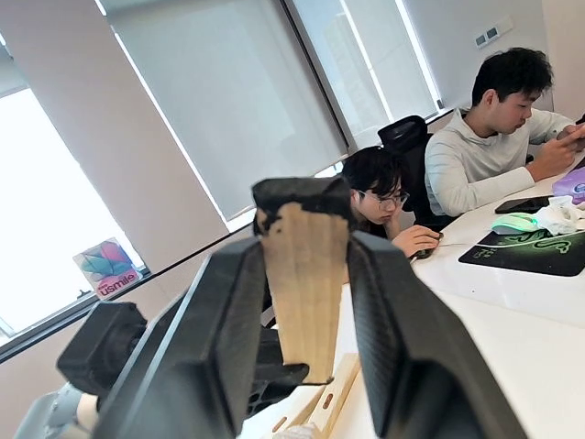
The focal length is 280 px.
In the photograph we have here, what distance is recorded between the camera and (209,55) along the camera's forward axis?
73.86 inches

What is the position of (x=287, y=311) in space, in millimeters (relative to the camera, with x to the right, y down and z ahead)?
(-2, 39, 115)

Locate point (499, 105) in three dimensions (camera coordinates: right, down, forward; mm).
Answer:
(705, -387, 953)

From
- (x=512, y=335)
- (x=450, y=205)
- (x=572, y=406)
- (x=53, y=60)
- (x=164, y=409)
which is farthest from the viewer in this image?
(x=53, y=60)

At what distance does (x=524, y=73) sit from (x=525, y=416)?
3.286 feet

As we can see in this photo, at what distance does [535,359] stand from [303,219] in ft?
1.601

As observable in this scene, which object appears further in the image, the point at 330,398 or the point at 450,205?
the point at 450,205

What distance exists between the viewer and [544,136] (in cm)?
111.3

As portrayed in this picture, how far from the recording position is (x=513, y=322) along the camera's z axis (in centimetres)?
45.5

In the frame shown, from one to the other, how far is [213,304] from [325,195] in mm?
49

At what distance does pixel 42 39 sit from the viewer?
136.5 cm

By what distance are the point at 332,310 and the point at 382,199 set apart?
0.833m

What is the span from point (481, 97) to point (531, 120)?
1.036 ft

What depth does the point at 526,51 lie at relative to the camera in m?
0.893

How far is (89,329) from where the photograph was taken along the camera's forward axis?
0.507 feet

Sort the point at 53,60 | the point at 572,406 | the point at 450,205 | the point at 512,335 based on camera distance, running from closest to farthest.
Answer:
the point at 572,406, the point at 512,335, the point at 450,205, the point at 53,60

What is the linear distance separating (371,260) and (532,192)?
105.9cm

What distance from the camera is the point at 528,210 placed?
0.757 meters

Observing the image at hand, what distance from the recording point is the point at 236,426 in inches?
2.50

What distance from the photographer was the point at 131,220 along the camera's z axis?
4.963 ft

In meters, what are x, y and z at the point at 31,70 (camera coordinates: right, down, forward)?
(-1.233, -0.705, 1.346)

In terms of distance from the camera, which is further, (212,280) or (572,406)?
(572,406)

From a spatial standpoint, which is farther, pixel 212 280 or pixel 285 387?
pixel 285 387
